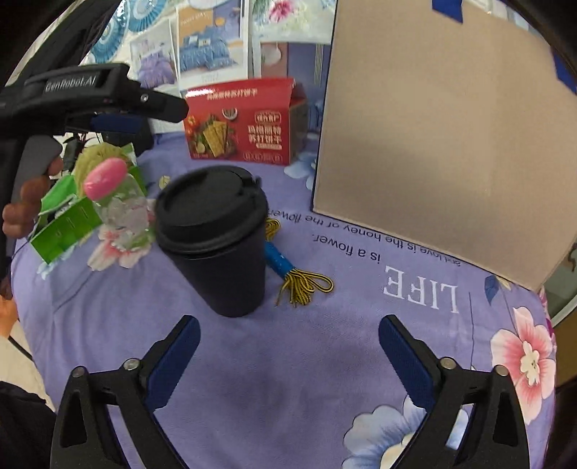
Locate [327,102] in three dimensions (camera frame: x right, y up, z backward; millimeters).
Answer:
(39, 155, -191)

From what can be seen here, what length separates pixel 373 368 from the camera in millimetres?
186

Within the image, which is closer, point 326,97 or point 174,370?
point 174,370

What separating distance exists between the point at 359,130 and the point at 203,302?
24.6 centimetres

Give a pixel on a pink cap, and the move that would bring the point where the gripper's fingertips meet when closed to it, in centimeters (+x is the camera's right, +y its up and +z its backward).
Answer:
(108, 180), offset (-20.7, 11.7, -5.1)

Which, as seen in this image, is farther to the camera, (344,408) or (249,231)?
(344,408)

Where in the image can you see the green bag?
(65, 227)

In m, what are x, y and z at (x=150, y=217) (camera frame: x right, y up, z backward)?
(-0.194, 0.048, -0.264)

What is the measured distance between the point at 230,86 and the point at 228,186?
31.2 cm

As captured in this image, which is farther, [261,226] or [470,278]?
[470,278]

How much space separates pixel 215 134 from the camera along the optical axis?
36.9 cm

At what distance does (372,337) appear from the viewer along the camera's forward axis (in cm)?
20.5

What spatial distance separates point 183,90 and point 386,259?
60.4 centimetres

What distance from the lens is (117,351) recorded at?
16.8cm

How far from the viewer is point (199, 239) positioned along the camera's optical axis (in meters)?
0.117

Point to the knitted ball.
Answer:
[96, 155]

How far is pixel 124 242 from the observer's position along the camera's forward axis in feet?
0.794

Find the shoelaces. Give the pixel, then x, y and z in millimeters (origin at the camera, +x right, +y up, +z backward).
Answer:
[303, 285], at (14, -35, -225)

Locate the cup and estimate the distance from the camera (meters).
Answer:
(216, 238), 0.119 meters

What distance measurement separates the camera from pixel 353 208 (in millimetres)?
263

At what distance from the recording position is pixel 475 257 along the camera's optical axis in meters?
0.207

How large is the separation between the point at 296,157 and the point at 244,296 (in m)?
0.308
